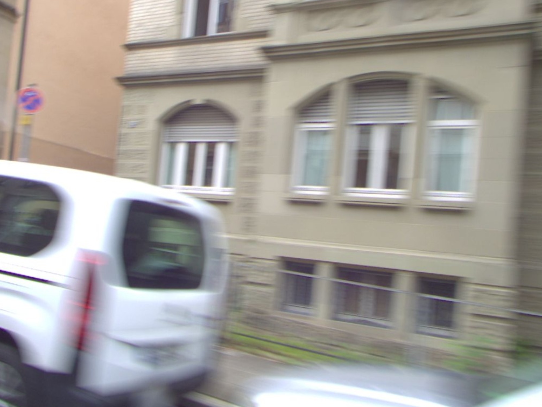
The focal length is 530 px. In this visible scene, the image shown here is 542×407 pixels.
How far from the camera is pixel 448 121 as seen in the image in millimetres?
8504

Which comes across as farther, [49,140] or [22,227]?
[49,140]

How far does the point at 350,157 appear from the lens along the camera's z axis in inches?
363

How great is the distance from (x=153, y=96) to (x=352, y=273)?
6.17 m

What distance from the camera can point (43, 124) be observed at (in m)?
16.3

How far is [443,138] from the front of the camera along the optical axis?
8731mm

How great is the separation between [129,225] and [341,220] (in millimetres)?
5741

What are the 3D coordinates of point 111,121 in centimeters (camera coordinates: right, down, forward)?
(-572, -282, 1900)

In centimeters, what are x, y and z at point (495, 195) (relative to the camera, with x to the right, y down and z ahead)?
(327, -10, 785)

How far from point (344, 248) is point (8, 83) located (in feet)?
37.6

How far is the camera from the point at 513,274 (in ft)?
25.0

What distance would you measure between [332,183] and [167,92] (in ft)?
16.2

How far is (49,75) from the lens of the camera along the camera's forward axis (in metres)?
16.4

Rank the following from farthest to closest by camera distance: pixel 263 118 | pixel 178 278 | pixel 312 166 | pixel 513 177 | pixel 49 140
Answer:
pixel 49 140, pixel 263 118, pixel 312 166, pixel 513 177, pixel 178 278

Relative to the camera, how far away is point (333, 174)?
9.01m

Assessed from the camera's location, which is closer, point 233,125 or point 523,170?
point 523,170

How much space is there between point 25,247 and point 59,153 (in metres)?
14.5

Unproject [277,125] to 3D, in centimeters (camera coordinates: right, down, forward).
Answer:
(11, -134, 958)

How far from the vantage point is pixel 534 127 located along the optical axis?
8.78 meters

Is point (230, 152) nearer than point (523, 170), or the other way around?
point (523, 170)

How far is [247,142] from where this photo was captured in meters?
11.0

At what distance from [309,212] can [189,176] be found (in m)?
5.84

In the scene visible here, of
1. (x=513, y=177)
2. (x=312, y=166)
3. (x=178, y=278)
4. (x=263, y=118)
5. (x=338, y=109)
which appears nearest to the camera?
(x=178, y=278)
